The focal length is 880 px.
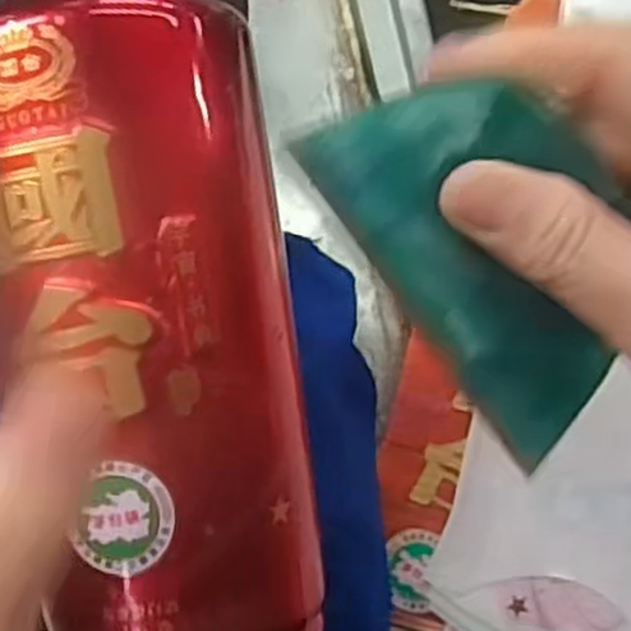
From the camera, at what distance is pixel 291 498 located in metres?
0.23

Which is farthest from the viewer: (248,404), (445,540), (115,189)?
(445,540)

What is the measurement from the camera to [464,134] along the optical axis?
20.1 cm

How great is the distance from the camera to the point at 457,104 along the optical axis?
7.87 inches

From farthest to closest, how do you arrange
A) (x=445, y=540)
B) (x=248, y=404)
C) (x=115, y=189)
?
(x=445, y=540)
(x=248, y=404)
(x=115, y=189)

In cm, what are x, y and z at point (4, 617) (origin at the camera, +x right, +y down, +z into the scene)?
(-5.6, 5.4, 15.7)

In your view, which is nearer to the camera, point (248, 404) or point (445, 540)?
point (248, 404)

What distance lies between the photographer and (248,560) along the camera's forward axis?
214mm

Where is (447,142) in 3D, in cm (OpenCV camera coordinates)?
(3.0, -3.9, 20.1)

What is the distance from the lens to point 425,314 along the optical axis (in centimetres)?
20.9

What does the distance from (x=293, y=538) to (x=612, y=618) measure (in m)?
0.14

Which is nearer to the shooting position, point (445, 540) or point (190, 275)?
point (190, 275)

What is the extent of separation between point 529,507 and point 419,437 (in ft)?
0.15

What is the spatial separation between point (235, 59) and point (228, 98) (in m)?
0.01

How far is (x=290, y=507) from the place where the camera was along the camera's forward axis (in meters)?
0.22

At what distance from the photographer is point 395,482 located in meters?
0.31

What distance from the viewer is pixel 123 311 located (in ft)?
0.65

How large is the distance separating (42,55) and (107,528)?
107 mm

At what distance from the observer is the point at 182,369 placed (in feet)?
0.66

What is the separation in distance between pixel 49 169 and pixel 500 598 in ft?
0.68

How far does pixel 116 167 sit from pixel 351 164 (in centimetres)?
5.2

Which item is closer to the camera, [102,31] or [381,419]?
[102,31]

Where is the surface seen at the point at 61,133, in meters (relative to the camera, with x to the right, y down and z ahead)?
(-0.055, -0.040, 0.194)
